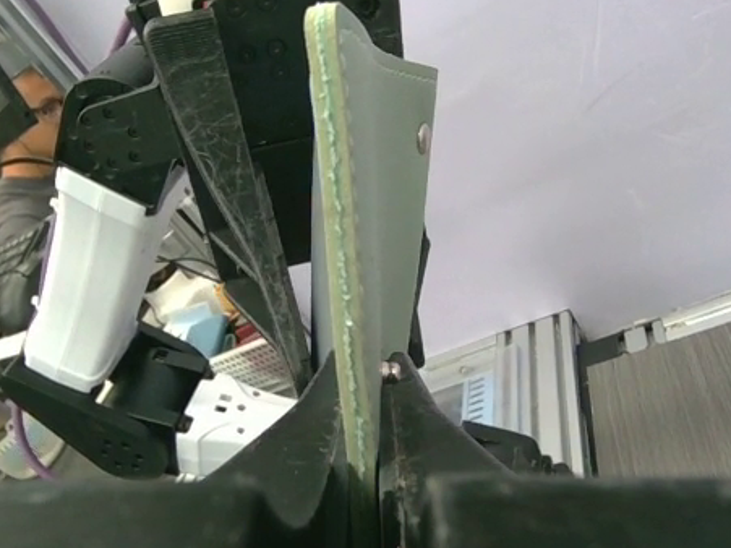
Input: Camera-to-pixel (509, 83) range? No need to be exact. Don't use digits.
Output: six hundred forty millimetres
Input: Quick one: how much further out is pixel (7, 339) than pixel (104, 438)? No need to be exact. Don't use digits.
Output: one hundred seventy millimetres
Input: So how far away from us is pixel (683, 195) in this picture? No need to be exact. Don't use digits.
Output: six hundred seventy-eight millimetres
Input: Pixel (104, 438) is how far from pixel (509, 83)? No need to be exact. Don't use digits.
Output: four hundred fifty-one millimetres
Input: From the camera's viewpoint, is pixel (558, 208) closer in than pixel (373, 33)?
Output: no
